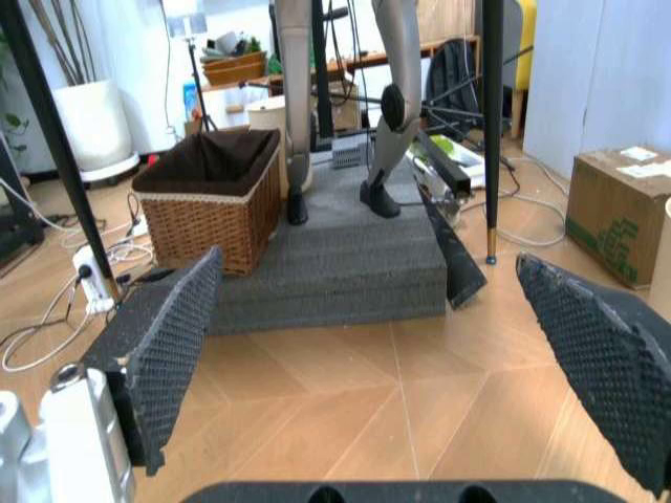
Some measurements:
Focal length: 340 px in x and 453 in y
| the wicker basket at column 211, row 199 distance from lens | 35 inches |
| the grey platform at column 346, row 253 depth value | 39 inches |
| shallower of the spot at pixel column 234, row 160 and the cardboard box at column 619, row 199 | The cardboard box at column 619, row 199 |
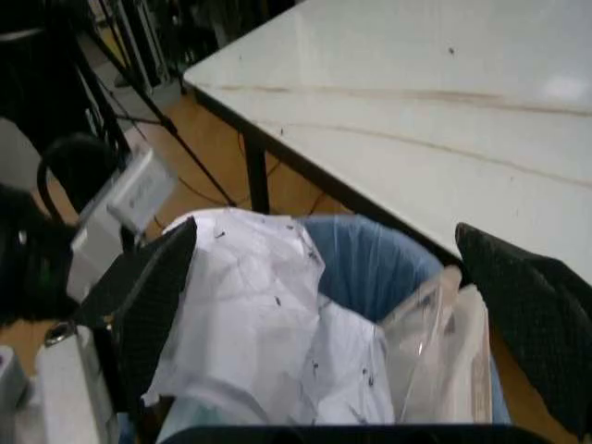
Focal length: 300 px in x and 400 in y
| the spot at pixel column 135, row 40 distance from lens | 99 inches |
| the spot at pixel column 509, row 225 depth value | 9 inches |
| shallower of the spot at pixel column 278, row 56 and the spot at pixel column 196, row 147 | The spot at pixel column 278, row 56 |
